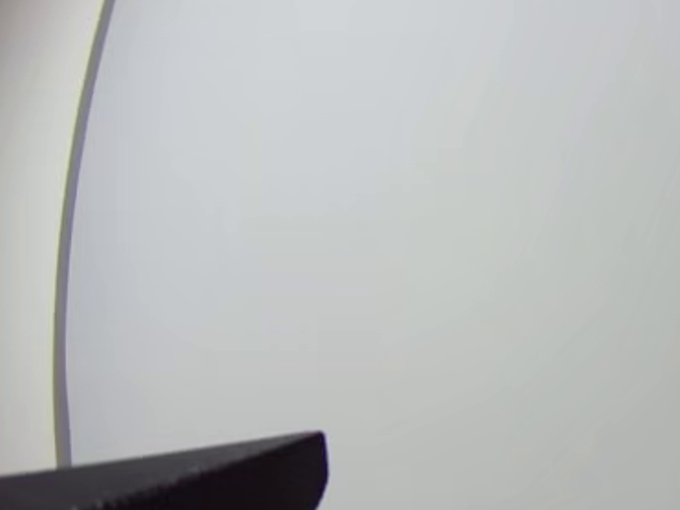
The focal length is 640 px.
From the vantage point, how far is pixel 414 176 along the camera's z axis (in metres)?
0.653

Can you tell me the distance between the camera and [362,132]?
684 mm

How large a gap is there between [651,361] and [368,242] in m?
0.308

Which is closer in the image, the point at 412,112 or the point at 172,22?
the point at 412,112

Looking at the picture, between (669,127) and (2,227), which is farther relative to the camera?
(2,227)

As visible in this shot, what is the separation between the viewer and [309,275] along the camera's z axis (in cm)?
67.3

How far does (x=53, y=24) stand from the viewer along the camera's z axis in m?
0.988

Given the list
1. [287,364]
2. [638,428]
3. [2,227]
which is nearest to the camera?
[638,428]

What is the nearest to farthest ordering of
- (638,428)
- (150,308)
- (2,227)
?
(638,428) → (150,308) → (2,227)

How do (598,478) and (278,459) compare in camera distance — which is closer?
(278,459)

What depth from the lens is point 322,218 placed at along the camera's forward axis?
680 mm

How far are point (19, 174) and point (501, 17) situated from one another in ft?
2.523

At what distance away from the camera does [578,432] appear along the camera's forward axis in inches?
21.56

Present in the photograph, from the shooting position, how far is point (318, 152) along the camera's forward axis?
0.698 metres

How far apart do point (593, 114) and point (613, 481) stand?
37.1 centimetres

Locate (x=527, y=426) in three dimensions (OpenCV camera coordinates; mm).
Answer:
(174, 164, 566)

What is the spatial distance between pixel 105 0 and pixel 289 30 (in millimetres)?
370

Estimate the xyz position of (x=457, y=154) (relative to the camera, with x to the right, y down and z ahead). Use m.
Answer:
(0.119, -0.104, 0.641)

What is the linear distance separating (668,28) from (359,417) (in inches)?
20.87

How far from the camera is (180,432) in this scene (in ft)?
2.295

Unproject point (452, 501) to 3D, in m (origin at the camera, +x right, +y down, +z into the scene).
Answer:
(0.102, 0.241, 0.578)

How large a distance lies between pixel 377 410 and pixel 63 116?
2.212ft

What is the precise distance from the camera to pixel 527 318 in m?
0.585
